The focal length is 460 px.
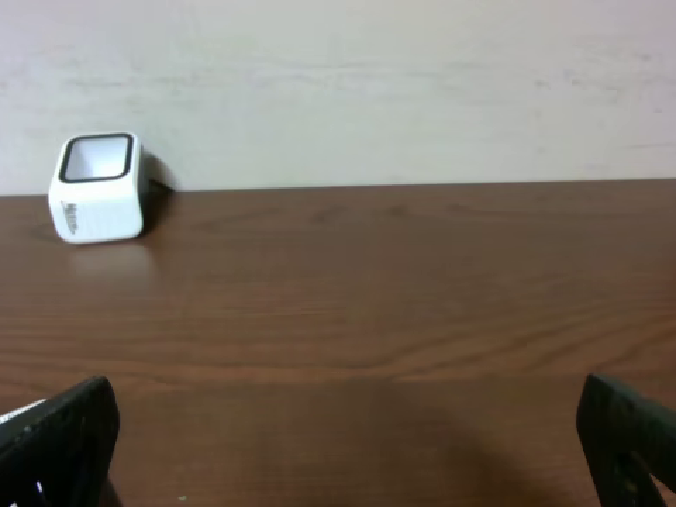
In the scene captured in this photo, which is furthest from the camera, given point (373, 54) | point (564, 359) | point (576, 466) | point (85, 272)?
point (373, 54)

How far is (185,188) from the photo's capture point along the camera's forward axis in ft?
1.95

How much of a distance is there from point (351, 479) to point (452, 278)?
21.6 centimetres

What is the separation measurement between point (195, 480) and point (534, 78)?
0.53 meters

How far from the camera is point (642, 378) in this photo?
31.1 cm

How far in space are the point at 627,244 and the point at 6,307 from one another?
0.59 meters

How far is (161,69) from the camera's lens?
521 mm

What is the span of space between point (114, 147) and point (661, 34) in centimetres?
62.8

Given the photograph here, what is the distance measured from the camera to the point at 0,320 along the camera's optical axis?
1.257 ft

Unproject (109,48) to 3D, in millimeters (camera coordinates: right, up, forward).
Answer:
(-256, 229, 509)

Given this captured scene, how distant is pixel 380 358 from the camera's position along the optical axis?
0.33m

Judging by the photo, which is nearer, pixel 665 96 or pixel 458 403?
pixel 458 403

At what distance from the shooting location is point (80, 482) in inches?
3.25

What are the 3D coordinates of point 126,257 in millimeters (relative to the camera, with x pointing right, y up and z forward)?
(-215, -4, 464)

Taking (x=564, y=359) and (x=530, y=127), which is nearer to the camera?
(x=564, y=359)

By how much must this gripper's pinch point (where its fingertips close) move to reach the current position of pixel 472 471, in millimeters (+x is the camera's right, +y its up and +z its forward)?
(75, -89, 162)

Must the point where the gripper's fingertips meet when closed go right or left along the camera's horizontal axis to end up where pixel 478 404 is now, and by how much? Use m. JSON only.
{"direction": "right", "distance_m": 0.090}

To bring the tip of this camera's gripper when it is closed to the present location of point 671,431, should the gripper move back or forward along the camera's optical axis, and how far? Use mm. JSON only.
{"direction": "back", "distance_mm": 25}

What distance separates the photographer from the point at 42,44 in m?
0.51

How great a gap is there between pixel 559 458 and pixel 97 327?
1.141 feet

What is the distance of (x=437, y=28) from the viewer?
50.1 centimetres

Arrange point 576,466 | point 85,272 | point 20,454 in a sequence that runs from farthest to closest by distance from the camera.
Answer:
point 85,272 → point 576,466 → point 20,454

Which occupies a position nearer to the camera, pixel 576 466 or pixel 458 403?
pixel 576 466

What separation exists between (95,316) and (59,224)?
0.14 meters

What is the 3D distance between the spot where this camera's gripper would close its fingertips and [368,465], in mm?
190

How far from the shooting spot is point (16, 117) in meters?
0.55

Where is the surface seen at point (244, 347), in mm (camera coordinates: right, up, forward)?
(-71, -71, 349)
